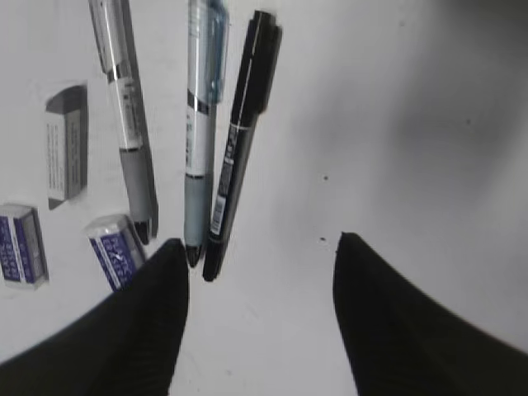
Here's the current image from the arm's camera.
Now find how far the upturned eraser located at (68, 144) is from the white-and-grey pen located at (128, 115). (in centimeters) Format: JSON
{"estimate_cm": 3.3}
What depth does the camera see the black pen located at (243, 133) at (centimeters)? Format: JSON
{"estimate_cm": 18.6}
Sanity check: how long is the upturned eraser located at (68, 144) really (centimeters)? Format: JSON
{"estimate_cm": 5.5}
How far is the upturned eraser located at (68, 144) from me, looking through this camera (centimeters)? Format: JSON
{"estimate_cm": 19.4}
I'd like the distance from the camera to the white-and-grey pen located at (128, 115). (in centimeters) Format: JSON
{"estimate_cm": 18.9}
